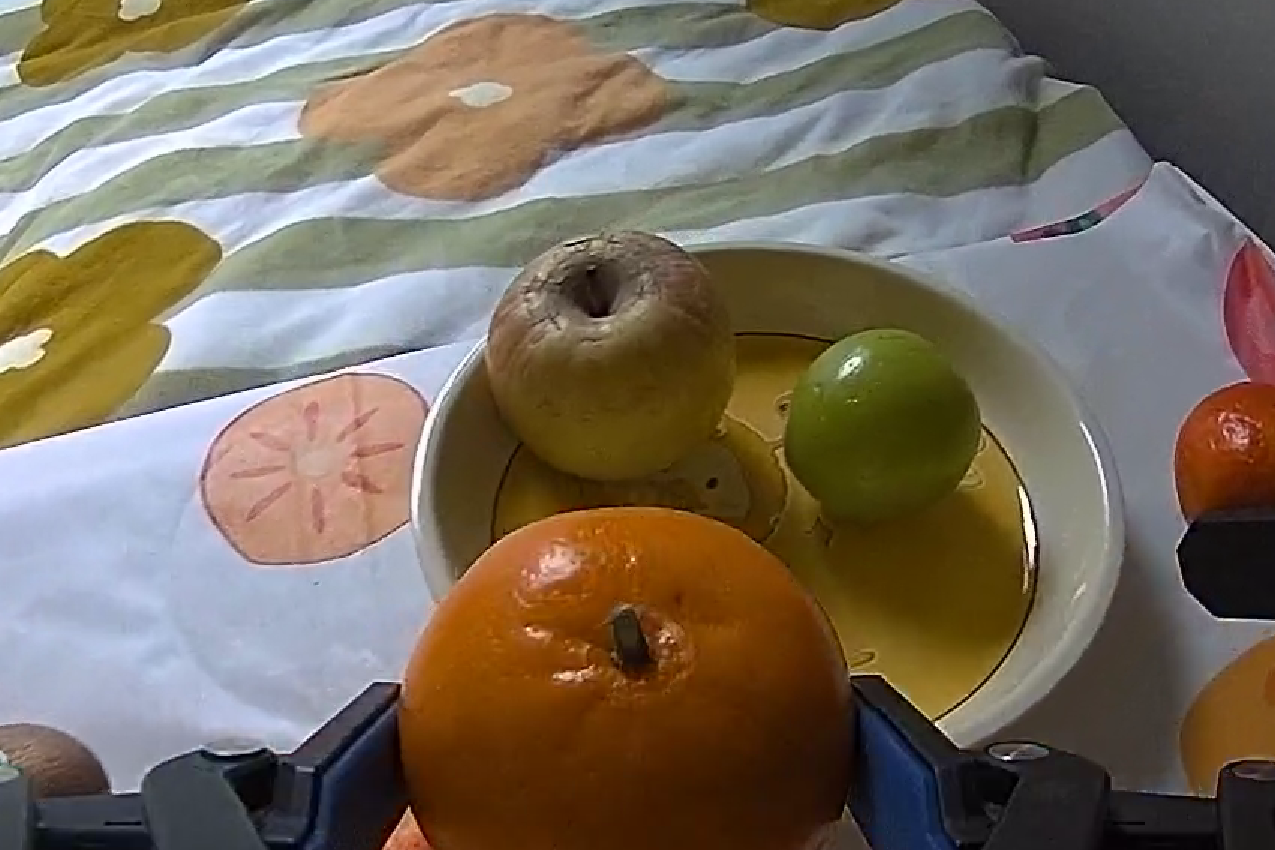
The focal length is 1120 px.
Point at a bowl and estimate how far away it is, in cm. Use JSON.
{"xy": [1076, 529], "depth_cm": 30.0}
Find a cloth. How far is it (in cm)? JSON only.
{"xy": [80, 567], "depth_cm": 33.1}
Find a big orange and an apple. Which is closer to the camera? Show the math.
Big orange: at (630, 732), depth: about 11.8 cm
Apple: at (612, 350), depth: about 29.7 cm
Depths: 11.8 < 29.7
Closer: big orange
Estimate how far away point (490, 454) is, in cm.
33.6
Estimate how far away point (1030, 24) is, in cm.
112.1
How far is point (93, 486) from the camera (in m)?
0.354
